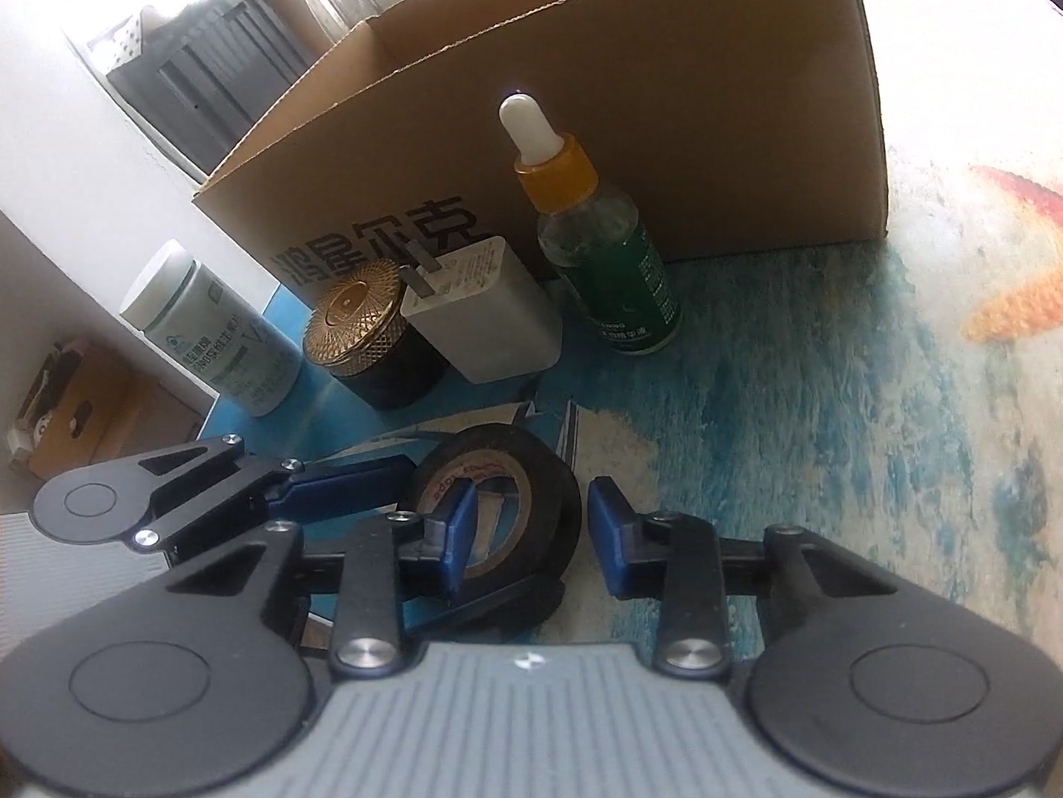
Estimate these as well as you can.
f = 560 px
Can you tell how far the gold lid at <356, 324> is from the camera?
A: 9 inches
B: 4 inches
C: 2 inches
A
At what distance from the camera does the black tape roll appear?
A: 4 inches
B: 3 inches
C: 6 inches
C
Distance, the black tape roll at <541, 542> to the white bottle at <182, 308>?
A: 5 inches
B: 9 inches
C: 17 inches
D: 2 inches
B
How far is the cardboard box at <714, 83> from me, looking through this camera?
A: 6 inches
B: 2 inches
C: 8 inches
D: 4 inches
A
For this image, determine the depth of the dropper bottle at <594, 241>.
A: 4 inches
B: 9 inches
C: 6 inches
D: 3 inches
C
Let me know whether the dropper bottle at <594, 241> exceeds 2 inches in width.
A: No
B: Yes
A
